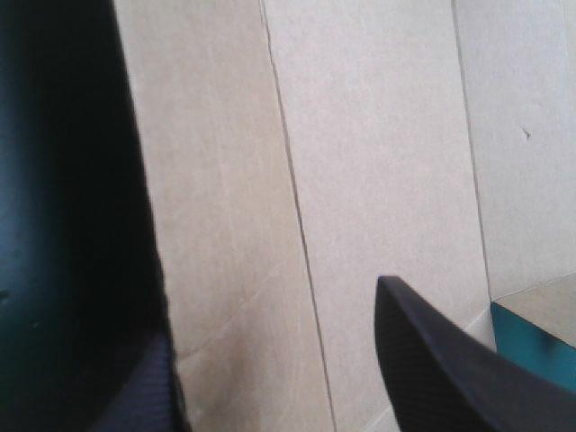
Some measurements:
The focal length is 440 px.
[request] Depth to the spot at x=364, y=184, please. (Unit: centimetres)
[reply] 22.3
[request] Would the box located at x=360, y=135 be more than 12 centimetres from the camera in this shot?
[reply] yes
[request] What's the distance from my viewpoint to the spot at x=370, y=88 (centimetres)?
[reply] 22.9
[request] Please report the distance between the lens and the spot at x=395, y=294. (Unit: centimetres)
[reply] 10.3
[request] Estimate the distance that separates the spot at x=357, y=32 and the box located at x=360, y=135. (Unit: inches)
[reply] 2.0
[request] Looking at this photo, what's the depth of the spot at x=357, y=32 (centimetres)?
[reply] 22.3
